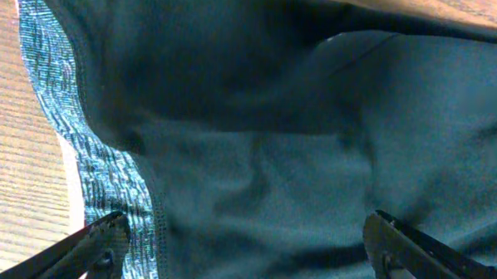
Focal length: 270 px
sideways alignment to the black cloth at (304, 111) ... 3 cm right
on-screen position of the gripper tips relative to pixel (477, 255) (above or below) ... above
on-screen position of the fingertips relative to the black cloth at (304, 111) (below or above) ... below
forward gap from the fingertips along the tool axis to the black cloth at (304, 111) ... 7 cm
